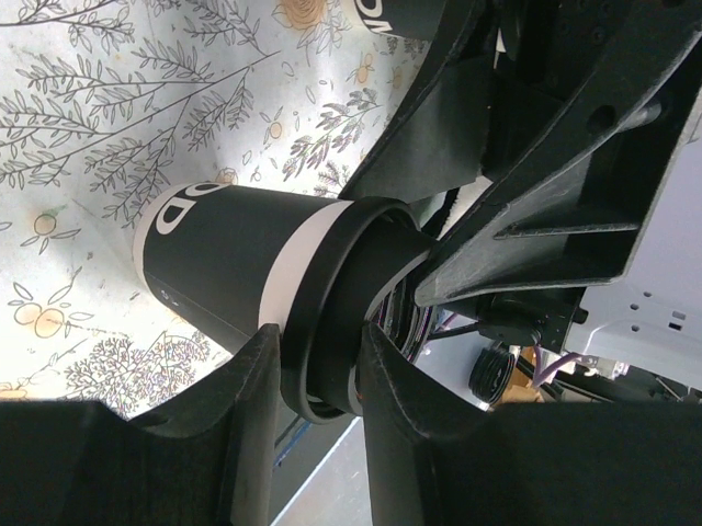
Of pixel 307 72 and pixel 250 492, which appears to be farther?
pixel 307 72

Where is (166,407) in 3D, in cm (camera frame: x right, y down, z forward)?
(-3.1, 2.4, 7.8)

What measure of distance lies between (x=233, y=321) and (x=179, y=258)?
40mm

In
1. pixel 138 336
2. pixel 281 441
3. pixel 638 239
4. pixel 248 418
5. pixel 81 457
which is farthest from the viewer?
pixel 281 441

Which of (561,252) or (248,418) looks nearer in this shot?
(248,418)

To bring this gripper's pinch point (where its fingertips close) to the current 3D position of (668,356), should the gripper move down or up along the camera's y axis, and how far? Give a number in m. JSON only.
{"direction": "down", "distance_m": 0.052}

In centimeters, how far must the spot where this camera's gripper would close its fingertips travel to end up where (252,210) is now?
5.2

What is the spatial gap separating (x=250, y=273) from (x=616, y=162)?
126 millimetres

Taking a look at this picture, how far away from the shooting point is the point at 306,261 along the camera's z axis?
0.143 meters

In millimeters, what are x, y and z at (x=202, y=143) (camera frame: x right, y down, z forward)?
(-73, -59, 228)

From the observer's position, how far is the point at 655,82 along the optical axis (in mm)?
127

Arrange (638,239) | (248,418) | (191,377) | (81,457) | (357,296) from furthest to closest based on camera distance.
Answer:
(191,377) → (638,239) → (357,296) → (248,418) → (81,457)

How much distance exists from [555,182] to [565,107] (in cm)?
2.3

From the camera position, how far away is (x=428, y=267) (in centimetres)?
15.9

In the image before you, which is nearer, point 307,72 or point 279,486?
point 307,72

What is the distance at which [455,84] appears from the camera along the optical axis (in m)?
0.190

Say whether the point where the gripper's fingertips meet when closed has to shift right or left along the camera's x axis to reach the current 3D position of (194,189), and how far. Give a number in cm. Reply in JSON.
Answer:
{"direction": "left", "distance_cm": 6.0}

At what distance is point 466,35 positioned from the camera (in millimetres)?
181

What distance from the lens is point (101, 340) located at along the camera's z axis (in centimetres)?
21.0

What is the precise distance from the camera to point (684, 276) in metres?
0.653

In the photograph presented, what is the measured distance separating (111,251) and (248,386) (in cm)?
14.5

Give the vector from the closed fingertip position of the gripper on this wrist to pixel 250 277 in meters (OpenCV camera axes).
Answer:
(-0.024, -0.015, 0.005)

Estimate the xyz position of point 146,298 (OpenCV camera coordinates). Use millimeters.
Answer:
(-100, 17, 225)

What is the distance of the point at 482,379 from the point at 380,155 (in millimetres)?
667

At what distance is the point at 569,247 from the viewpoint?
0.588ft

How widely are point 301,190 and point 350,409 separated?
18.1cm

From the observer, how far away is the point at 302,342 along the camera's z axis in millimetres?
138
